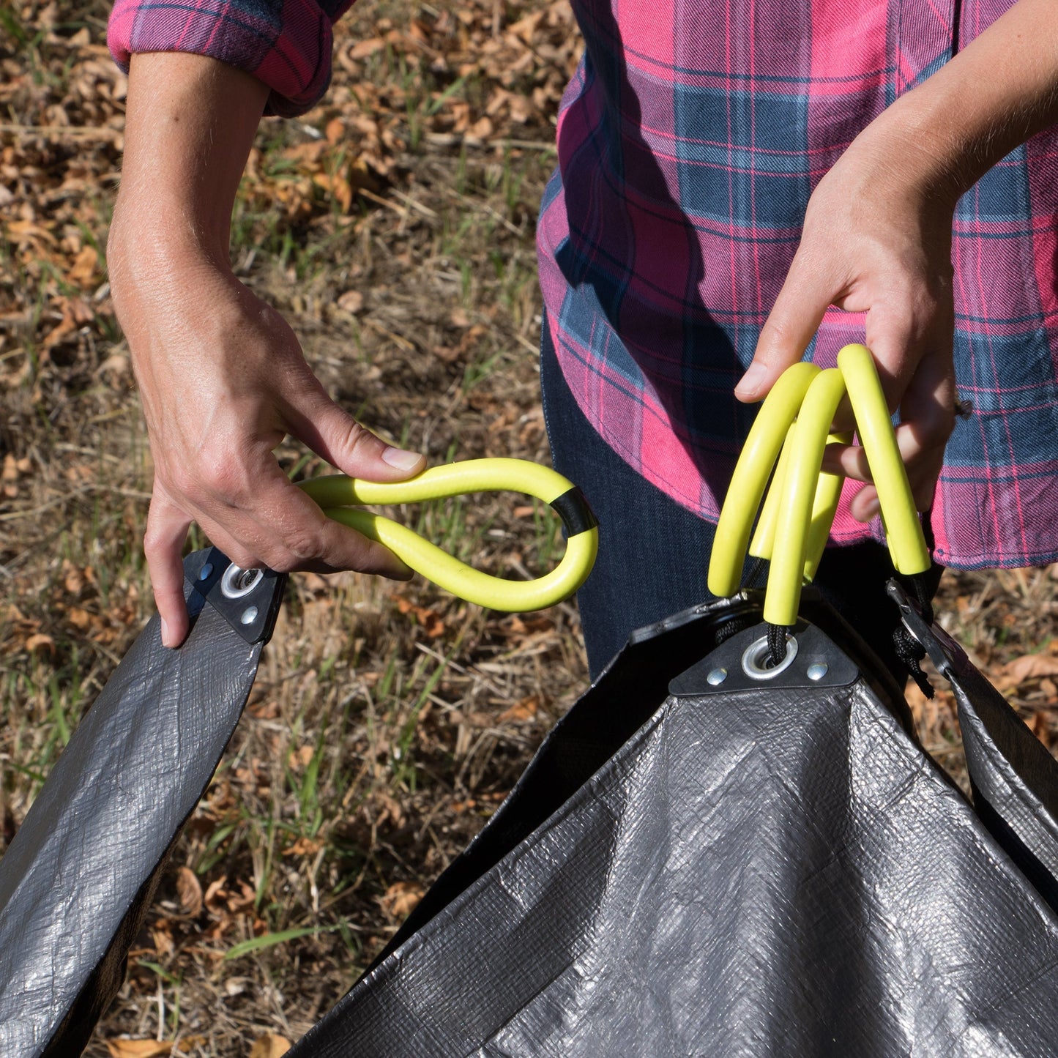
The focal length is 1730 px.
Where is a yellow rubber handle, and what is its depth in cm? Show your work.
Position in the image: (463, 485)
Endpoints: (299, 485), (596, 553)
Size in the image = √((596 − 299)² + (553 − 485)²) = 305 px
Physical size ≈ 11.5 cm
Distance = focal length × physical size ÷ size in the image = 1730 × 11.5 ÷ 305 = 65.2 cm
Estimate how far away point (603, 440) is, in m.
0.854
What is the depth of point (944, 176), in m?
0.610
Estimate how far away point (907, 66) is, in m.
0.683
